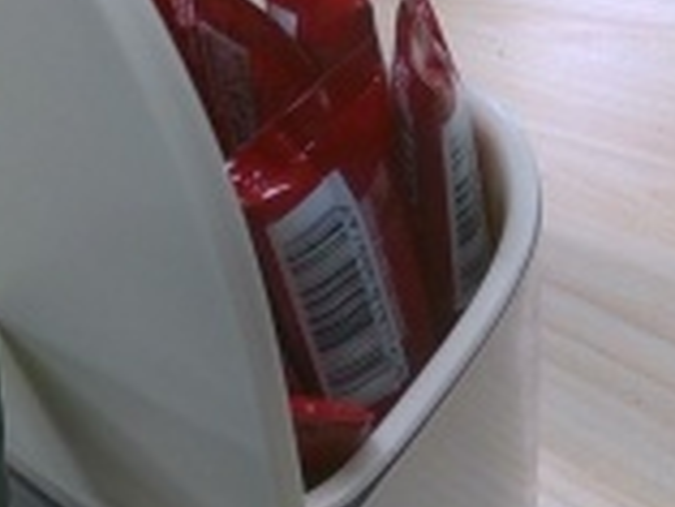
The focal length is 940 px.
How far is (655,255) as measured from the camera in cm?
28.8

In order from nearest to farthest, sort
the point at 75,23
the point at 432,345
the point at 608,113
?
the point at 75,23
the point at 432,345
the point at 608,113

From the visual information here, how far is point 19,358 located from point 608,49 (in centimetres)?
32.3

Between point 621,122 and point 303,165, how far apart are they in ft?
0.832

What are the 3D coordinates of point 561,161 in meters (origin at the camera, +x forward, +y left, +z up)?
(0.326, -0.076, 0.031)

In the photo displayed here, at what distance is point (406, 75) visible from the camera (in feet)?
0.372

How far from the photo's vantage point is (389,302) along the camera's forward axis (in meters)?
0.118

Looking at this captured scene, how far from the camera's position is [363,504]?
0.311 feet

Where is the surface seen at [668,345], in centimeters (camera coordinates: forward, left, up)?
(26.4, -9.2, -2.6)

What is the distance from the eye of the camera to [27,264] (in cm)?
7.4

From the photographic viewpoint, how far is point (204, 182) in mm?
56

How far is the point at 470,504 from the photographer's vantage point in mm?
126

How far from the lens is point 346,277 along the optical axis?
0.110m

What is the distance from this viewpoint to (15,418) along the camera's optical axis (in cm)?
9.4

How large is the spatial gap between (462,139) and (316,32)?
0.027m

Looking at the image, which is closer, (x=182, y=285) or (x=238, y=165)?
(x=182, y=285)

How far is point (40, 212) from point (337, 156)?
0.046 metres

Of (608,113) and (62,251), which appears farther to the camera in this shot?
(608,113)

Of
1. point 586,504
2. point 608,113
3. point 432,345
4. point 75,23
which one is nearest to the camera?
point 75,23

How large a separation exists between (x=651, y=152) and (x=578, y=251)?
51mm

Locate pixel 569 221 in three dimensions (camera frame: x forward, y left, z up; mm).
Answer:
(305, -74, 10)

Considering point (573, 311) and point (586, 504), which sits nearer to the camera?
point (586, 504)
